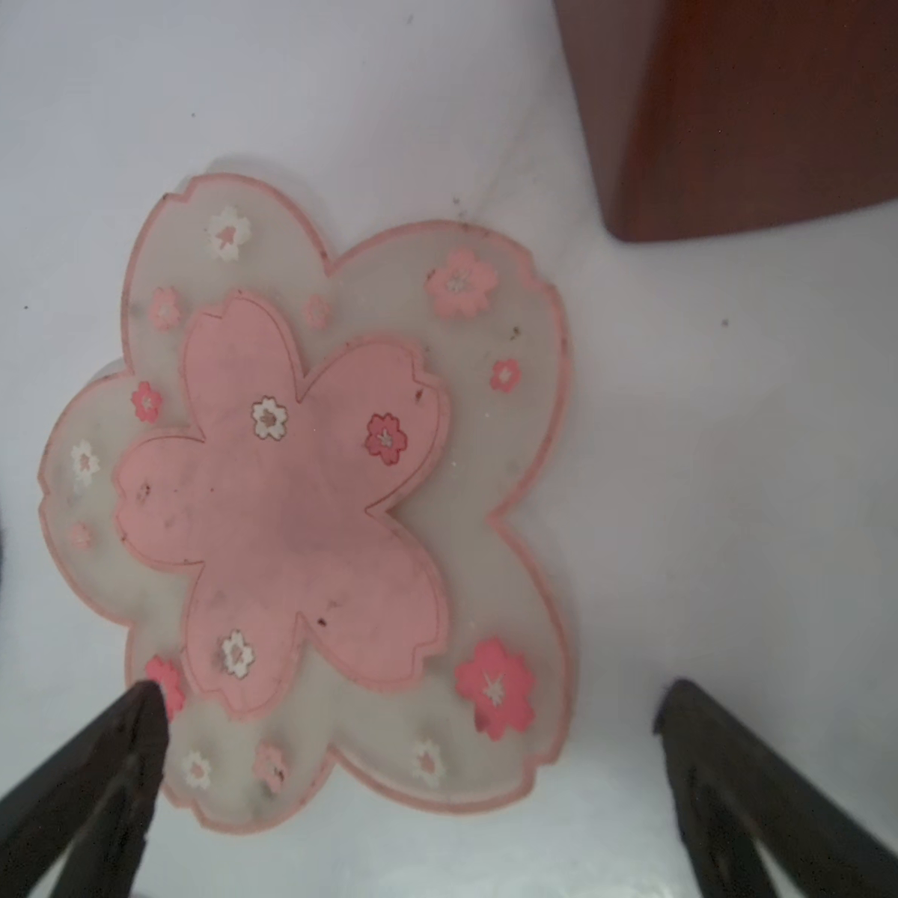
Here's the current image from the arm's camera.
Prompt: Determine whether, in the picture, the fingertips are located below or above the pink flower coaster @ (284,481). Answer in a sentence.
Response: In the picture, the fingertips are below the pink flower coaster @ (284,481).

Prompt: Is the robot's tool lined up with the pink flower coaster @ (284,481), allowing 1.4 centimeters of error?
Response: no

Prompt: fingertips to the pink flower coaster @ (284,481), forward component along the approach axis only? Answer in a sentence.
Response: The along-axis distance from the fingertips to the pink flower coaster @ (284,481) works out to 1.8 inches.

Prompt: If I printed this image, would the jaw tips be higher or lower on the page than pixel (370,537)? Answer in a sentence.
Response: The jaw tips are lower in the image.

